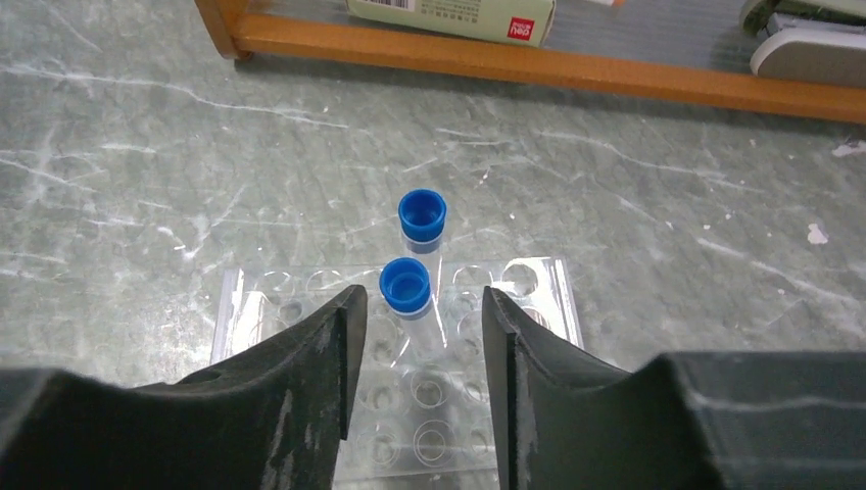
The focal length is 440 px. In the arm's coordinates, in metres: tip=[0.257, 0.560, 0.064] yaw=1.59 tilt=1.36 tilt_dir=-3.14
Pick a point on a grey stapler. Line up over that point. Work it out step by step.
Grey stapler: pixel (813, 48)
Spot straight below the gripper: (417, 339)
Offset right in the image ~ 0.207 m
Offset up in the image ~ 0.152 m
Image right, in the arm's axes = (cos(yaw), sin(yaw)) = (cos(1.59), sin(1.59)) = (-0.019, 1.000)
Image up, in the arm's axes = (-sin(yaw), cos(yaw)) = (-1.000, -0.019)
Move = offset right * image right + offset up * image up = 0.207 * (-0.019, 1.000) + 0.152 * (-1.000, -0.019) = (-0.156, 0.204) m
New position = tip + move = (0.257, 0.560) + (-0.156, 0.204) = (0.101, 0.764) m
Length of the move = sqrt((-0.156)**2 + 0.204**2) = 0.257 m
Lined up before the move (within 0.02 m)? 0.257 >= 0.02, so no
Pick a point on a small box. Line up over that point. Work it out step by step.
Small box: pixel (500, 20)
Spot straight below the gripper: (417, 339)
Offset right in the image ~ 0.038 m
Offset up in the image ~ 0.164 m
Image right, in the arm's axes = (cos(yaw), sin(yaw)) = (cos(1.59), sin(1.59)) = (-0.019, 1.000)
Image up, in the arm's axes = (-sin(yaw), cos(yaw)) = (-1.000, -0.019)
Move = offset right * image right + offset up * image up = 0.038 * (-0.019, 1.000) + 0.164 * (-1.000, -0.019) = (-0.165, 0.035) m
New position = tip + move = (0.257, 0.560) + (-0.165, 0.035) = (0.092, 0.595) m
Length of the move = sqrt((-0.165)**2 + 0.035**2) = 0.169 m
Lined up before the move (within 0.02 m)? 0.169 >= 0.02, so no
